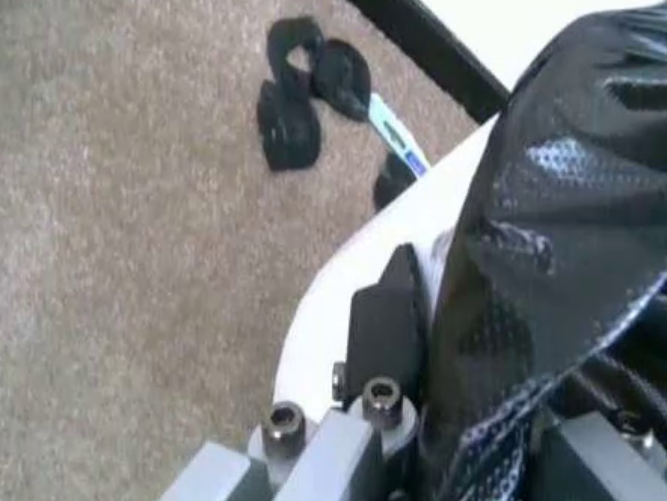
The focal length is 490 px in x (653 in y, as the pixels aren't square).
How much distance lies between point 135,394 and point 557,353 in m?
0.347

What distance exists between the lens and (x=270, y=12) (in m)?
0.466

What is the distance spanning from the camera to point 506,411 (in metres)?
0.076

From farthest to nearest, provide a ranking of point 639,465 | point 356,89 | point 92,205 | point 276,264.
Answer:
point 356,89 > point 276,264 > point 92,205 > point 639,465

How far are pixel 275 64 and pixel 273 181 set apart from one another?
8.5 cm

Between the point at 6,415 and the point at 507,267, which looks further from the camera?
the point at 6,415

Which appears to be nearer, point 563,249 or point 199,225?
point 563,249

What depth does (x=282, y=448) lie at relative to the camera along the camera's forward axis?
0.088 m

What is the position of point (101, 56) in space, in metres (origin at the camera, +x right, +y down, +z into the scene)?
(-0.173, -0.109, 0.389)

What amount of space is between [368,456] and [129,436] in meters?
0.324

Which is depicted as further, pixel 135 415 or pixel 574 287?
pixel 135 415

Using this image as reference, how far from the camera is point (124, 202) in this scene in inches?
14.98

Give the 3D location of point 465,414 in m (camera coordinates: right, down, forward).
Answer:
(0.022, 0.021, 0.080)

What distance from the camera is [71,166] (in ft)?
1.203

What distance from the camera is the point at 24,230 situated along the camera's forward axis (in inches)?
13.64

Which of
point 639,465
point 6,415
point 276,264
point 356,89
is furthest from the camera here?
point 356,89

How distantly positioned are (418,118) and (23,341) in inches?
15.40

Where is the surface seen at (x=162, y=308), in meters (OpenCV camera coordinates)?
(-0.128, 0.033, 0.382)

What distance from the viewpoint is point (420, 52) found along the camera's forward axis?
533 mm

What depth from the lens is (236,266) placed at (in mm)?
416

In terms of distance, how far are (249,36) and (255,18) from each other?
0.053 feet

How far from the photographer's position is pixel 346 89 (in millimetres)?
496
